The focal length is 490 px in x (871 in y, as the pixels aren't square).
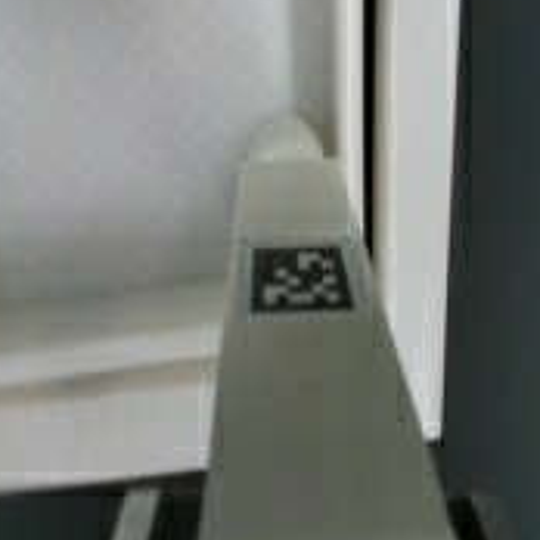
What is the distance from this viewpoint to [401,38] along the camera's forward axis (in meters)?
0.151

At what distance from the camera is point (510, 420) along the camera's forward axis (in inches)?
8.31

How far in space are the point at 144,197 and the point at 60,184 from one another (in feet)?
0.104

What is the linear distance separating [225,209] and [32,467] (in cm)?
9.0

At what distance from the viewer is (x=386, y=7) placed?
0.151 meters

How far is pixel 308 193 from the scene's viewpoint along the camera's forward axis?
126mm

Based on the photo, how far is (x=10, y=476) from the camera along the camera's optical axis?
18.7cm

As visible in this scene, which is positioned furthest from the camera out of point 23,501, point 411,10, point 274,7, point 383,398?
point 23,501

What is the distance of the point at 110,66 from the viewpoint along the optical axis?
18.1cm

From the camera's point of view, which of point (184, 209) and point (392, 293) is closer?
point (392, 293)

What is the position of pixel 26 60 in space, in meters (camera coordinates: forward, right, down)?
(0.181, -0.089, -0.043)

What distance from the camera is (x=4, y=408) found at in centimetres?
18.2

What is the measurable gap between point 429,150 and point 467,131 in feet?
0.120

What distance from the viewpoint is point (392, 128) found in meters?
0.157

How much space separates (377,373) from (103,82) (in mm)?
136

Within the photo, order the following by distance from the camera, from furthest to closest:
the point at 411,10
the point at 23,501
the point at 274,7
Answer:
the point at 23,501 > the point at 274,7 > the point at 411,10

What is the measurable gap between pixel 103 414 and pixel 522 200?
0.546 ft

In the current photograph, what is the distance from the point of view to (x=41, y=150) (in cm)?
18.7

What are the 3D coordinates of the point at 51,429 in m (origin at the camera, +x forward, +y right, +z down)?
(0.183, -0.081, 0.033)

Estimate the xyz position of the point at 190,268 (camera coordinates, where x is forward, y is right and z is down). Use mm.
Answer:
(195, -32, 0)

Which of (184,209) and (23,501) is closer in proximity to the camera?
(184,209)

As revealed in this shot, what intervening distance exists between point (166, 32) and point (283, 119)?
0.151 ft
